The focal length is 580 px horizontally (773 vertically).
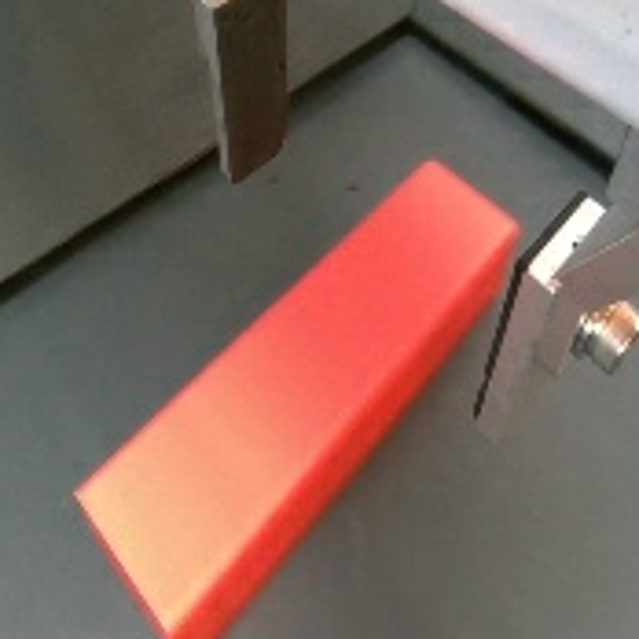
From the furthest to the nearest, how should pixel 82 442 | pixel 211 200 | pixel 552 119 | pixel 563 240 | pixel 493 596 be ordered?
pixel 552 119
pixel 211 200
pixel 82 442
pixel 493 596
pixel 563 240

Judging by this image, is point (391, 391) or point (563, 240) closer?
point (563, 240)

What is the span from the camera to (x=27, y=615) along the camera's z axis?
15.3cm

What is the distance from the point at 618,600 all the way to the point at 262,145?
138 millimetres

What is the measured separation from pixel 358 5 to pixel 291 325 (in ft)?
0.54

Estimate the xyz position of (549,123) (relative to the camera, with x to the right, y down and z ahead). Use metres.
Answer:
(0.107, -0.068, 0.272)

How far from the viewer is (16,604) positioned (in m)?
0.15

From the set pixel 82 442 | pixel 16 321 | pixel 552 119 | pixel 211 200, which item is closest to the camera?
pixel 82 442

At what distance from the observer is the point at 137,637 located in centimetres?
15.1

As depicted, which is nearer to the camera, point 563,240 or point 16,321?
point 563,240

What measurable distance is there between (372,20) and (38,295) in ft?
0.61

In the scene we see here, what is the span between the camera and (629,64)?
6.6cm

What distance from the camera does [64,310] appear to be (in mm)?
208

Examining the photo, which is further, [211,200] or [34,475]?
[211,200]

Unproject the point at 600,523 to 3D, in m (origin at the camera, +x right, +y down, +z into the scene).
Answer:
(0.087, 0.047, 0.173)

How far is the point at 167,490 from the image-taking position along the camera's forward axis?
145 mm

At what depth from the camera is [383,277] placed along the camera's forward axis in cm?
18.6

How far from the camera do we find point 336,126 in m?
0.27

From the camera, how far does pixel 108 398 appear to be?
0.19 m

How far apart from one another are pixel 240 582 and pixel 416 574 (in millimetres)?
52

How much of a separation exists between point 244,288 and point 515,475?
108 millimetres

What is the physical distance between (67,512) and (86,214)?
0.292 ft

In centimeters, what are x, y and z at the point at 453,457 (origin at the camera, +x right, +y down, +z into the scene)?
(4.3, 3.3, 18.3)
